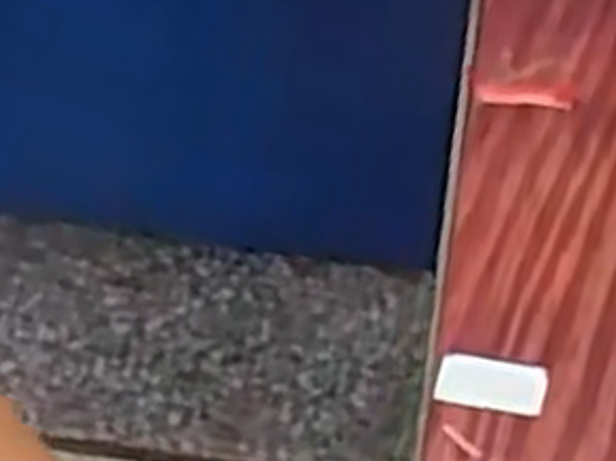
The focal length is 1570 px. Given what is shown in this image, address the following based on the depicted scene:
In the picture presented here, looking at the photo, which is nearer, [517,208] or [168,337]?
[517,208]

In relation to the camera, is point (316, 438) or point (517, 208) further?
point (316, 438)

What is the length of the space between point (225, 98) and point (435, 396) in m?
0.745

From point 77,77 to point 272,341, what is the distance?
0.259 m

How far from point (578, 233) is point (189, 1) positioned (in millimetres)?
671

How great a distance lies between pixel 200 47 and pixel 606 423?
0.747m

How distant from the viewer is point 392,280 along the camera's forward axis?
1278 millimetres

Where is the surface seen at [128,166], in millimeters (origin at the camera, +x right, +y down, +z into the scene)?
(-144, -52, 1270)

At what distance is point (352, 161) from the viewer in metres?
1.196

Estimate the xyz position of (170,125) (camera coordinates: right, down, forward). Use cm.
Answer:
(-10.6, -8.1, 122.4)

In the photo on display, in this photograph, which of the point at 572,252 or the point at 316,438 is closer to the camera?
the point at 572,252

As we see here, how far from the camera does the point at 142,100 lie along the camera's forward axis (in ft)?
3.980

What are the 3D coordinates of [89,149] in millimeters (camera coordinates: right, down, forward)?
(-174, -65, 1267)

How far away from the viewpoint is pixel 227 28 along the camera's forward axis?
1139 mm

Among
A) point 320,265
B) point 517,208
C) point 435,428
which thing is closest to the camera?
point 435,428

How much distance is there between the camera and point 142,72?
1194mm

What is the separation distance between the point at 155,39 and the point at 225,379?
0.274 metres

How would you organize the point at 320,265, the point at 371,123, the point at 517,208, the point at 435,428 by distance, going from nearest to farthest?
1. the point at 435,428
2. the point at 517,208
3. the point at 371,123
4. the point at 320,265

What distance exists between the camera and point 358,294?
1279 mm

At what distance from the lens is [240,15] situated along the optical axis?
1.124 metres

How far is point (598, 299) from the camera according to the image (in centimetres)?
48.8

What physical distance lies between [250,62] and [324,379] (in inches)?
10.26

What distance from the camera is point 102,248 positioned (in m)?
1.327
